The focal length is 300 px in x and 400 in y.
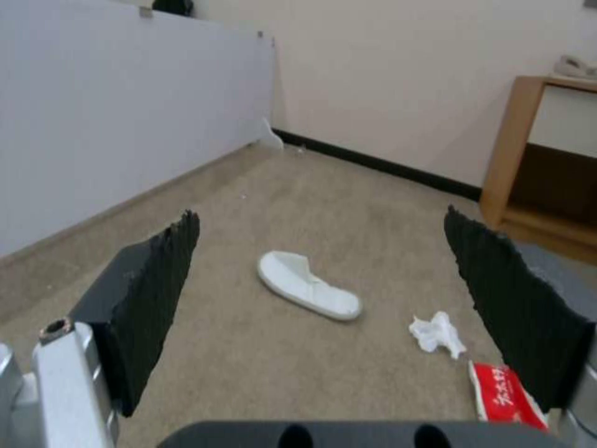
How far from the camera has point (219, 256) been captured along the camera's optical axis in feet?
2.52

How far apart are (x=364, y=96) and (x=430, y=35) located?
0.33m

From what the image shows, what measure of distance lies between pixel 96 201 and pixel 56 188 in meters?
0.10

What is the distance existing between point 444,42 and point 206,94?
999 millimetres

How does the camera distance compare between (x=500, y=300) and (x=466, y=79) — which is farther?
(x=466, y=79)

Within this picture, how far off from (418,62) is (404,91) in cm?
10.5

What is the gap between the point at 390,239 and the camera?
97.9 cm

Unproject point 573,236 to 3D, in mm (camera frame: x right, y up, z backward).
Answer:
(966, -41, -1071)

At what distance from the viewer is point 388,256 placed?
89.3 centimetres

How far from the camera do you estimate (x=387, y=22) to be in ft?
4.41

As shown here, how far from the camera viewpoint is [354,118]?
152.0 centimetres

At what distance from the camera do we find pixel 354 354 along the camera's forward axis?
1.909 feet

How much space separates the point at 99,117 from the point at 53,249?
0.26 metres

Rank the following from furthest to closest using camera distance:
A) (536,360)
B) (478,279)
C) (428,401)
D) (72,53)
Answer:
(72,53) → (428,401) → (478,279) → (536,360)

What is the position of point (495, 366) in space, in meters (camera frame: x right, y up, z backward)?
(0.399, -0.222, -0.614)

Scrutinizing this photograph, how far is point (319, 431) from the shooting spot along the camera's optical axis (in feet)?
0.16

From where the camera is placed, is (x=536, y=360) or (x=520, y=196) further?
(x=520, y=196)

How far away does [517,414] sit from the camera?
1.623ft

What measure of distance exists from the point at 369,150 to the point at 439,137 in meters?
0.32

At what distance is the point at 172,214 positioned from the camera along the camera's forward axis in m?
0.90

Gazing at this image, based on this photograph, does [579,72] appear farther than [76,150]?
Yes

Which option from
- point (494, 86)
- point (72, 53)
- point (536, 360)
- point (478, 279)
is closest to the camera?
point (536, 360)

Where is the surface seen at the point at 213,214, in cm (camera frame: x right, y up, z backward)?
(-26.6, 1.6, -93.1)
